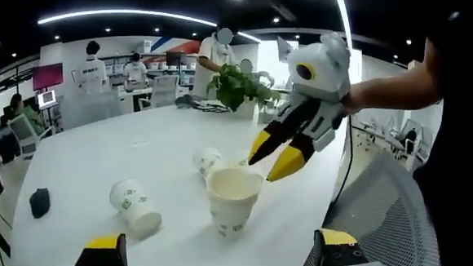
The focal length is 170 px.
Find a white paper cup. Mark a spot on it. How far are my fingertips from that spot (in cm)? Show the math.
Where the fingertips would meet: pixel (215, 220), depth ≈ 12.4 cm
White paper cup: pixel (209, 160), depth ≈ 37.2 cm
Forward = object depth - fingertip depth = 37.2 - 12.4 = 24.8 cm
Right of the fingertips ≈ -1.8 cm
Down from the fingertips ≈ -3.7 cm
Straight-line distance = √(forward² + right² + down²) = √(24.8² + (-1.8)² + (-3.7)²) = 25.1 cm
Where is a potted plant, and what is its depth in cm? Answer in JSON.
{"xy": [241, 90], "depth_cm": 83.3}
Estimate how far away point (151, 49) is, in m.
4.835
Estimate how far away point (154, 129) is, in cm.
74.1
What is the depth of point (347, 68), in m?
0.151
